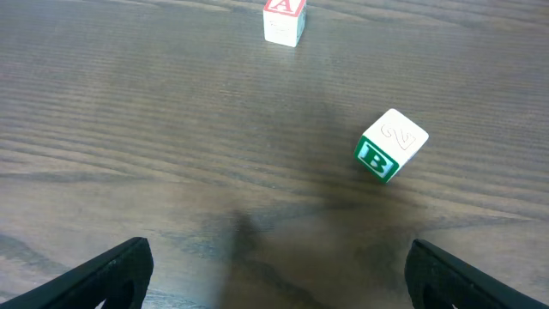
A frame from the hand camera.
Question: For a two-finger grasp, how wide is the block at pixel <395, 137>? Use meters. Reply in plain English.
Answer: The block at pixel <395, 137> has a width of 0.040m.

